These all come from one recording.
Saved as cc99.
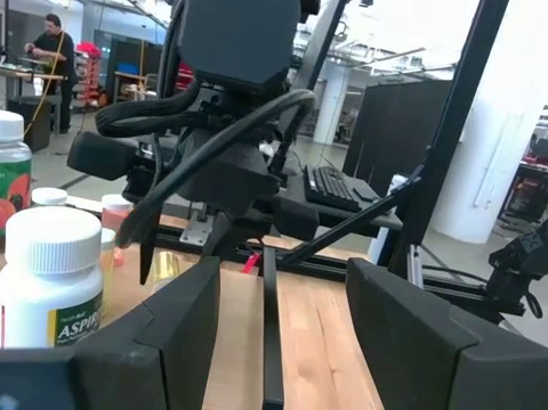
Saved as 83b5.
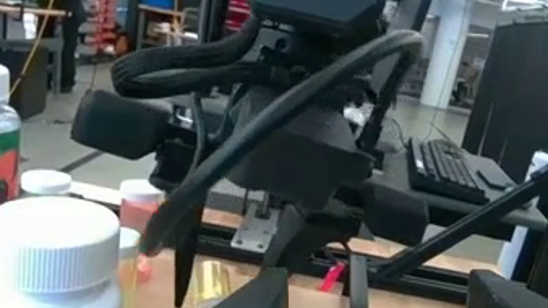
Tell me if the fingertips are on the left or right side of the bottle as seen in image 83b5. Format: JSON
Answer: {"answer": "right"}
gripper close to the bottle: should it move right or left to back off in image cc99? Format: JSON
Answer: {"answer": "right"}
